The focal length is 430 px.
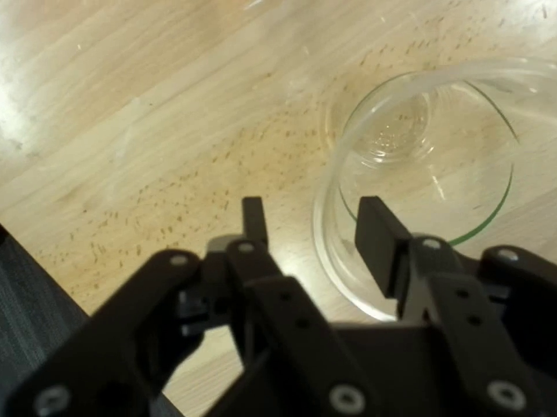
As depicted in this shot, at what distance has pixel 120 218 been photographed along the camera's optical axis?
24.6 cm

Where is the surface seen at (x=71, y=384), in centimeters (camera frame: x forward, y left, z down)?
(7.4, 3.7, 3.2)

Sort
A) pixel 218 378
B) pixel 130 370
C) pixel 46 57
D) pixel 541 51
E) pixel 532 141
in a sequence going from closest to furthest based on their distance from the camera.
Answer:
pixel 130 370, pixel 46 57, pixel 541 51, pixel 532 141, pixel 218 378

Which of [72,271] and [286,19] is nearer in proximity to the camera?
[286,19]

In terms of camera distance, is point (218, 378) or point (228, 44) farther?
point (218, 378)

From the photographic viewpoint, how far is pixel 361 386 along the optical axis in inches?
2.78

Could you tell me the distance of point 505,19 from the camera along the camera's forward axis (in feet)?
0.73

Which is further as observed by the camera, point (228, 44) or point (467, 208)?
point (467, 208)

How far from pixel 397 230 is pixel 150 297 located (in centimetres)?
7.9

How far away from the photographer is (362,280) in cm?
28.0

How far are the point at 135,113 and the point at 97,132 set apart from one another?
2.4 centimetres

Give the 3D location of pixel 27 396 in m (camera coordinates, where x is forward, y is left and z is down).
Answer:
(0.071, 0.044, 0.033)

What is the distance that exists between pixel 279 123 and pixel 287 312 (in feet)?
0.52

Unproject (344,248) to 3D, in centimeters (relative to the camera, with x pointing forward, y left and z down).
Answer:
(26.9, -4.1, 2.5)

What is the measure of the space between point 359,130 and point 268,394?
0.18 metres

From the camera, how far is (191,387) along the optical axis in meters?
0.31

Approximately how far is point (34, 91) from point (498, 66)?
242 millimetres

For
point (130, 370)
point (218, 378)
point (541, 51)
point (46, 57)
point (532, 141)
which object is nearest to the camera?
point (130, 370)

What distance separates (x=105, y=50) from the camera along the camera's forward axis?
0.21m

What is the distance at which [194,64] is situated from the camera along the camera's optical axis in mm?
216

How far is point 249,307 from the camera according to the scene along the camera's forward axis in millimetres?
96

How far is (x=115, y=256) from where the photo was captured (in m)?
0.26

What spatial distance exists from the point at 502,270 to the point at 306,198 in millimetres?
143
